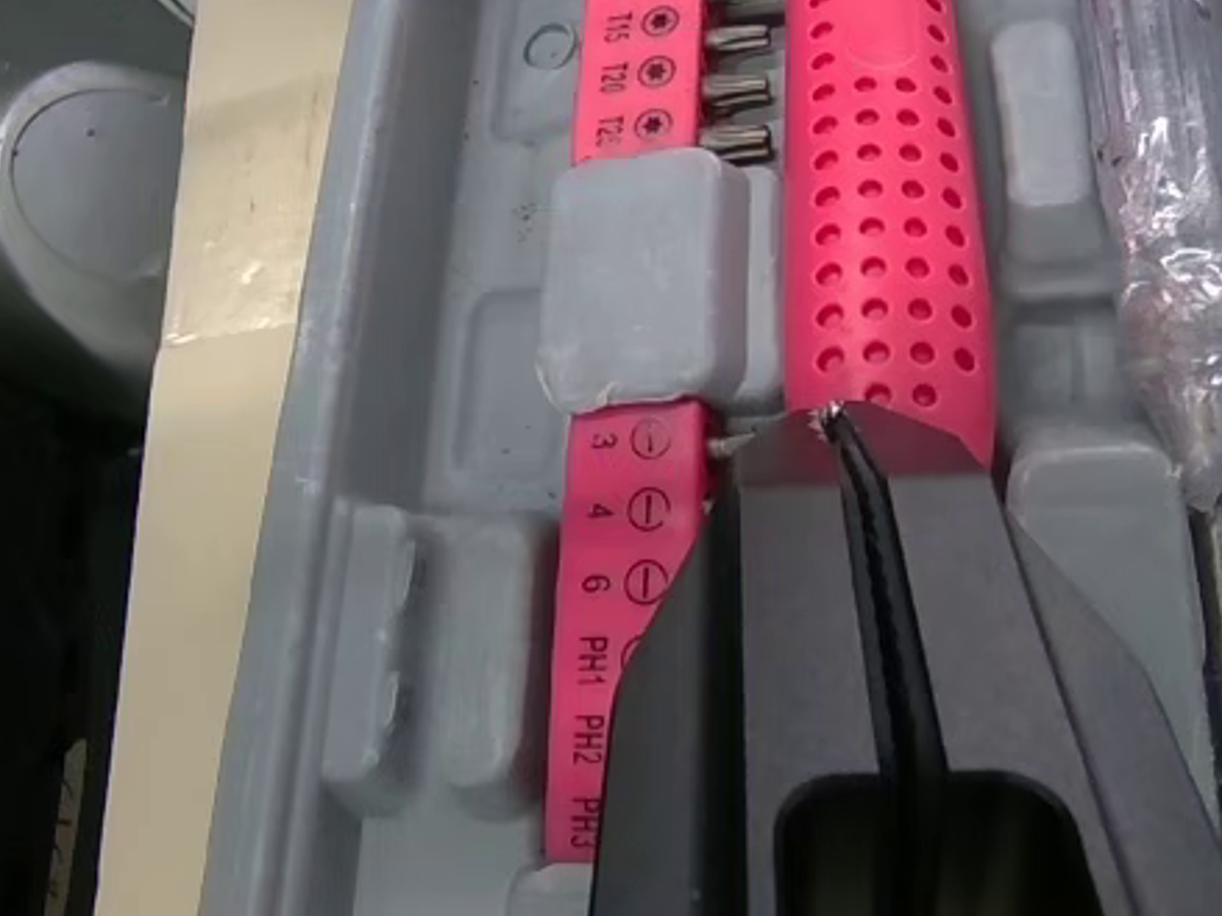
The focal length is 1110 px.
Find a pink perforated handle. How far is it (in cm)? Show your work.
Location: (889, 279)
Opposite edges: (785, 131), (965, 126)
Size in the image = sqrt((965 - 785)**2 + (131 - 126)**2) = 180 px
True size ~ 2.0 cm
Depth = focal length * true size / size in the image = 1110 * 2.0 / 180 = 12.3 cm
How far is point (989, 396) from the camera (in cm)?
11.1
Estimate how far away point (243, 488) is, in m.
0.155
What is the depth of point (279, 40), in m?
0.185
